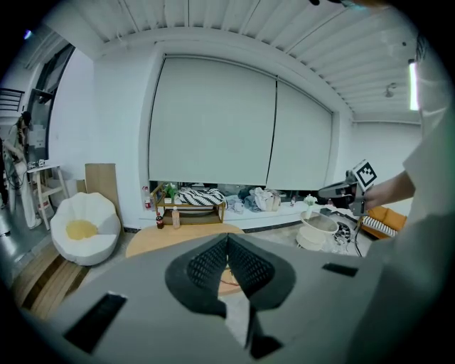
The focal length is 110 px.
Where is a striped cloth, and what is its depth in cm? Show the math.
Location: (212, 197)
Endpoints: (178, 198), (224, 196)
Apparent size = sqrt((224 - 178)^2 + (198 - 196)^2) = 46 px
Real size: about 45.8 cm
Distance from the camera = focal length * real size / apparent size = 110 * 45.8 / 46 = 109.5 cm
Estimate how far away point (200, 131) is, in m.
1.284
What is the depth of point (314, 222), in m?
1.337
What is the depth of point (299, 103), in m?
1.494
